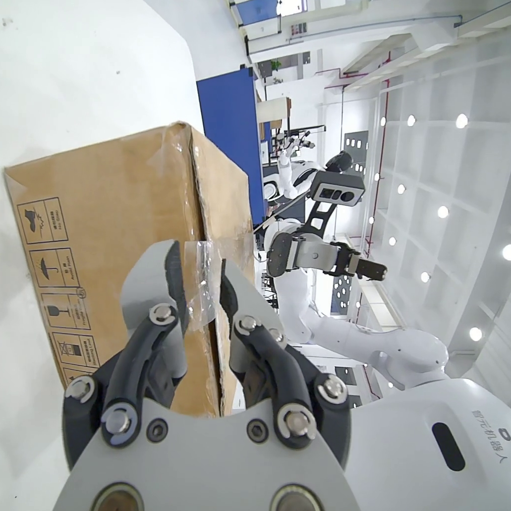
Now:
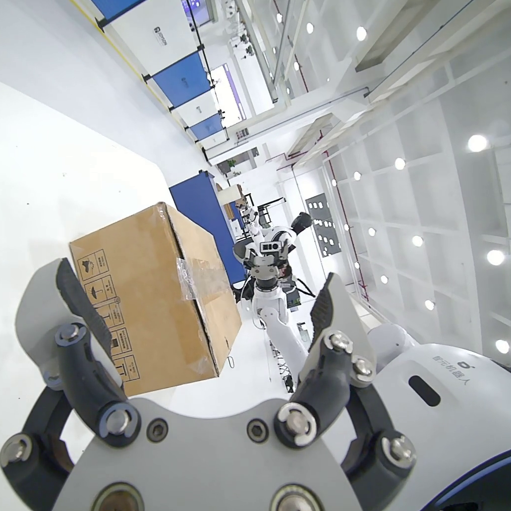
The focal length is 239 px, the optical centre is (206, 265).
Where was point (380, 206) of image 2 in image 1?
[422, 163]
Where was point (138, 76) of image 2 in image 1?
out of view
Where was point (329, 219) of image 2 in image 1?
[362, 163]
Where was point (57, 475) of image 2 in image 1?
on the gripper
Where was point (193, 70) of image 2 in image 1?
out of view
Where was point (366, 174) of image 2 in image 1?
[421, 122]
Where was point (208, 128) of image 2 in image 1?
[259, 10]
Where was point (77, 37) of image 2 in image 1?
out of view
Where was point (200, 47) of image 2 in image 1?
out of view
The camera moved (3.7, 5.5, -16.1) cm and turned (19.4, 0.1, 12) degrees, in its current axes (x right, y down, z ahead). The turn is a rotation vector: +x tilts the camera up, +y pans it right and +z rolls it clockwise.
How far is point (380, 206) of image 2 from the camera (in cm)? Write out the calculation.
In image 1: (422, 163)
Lens distortion: too large to triangulate
Depth ≈ 558.4 cm
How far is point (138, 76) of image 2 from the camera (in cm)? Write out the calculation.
In image 1: out of view, so can't triangulate
Depth ≈ 385.3 cm
